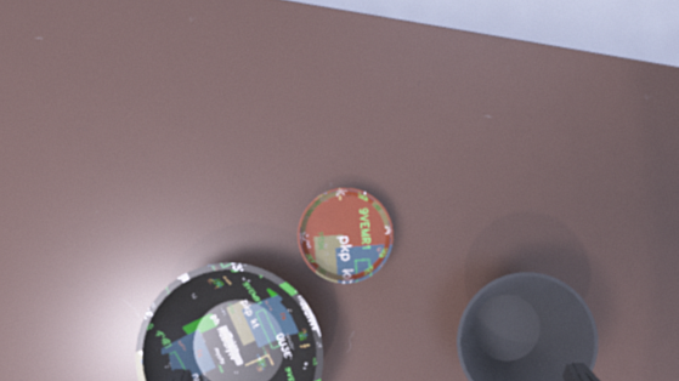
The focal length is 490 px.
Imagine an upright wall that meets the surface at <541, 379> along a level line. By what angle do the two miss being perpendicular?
65°
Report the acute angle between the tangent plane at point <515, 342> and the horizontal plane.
0°
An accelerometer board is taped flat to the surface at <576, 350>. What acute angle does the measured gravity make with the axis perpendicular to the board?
66°
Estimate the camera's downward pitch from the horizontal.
87°
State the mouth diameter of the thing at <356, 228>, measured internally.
6.6 centimeters
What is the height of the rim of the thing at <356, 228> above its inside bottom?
1.0 centimeters
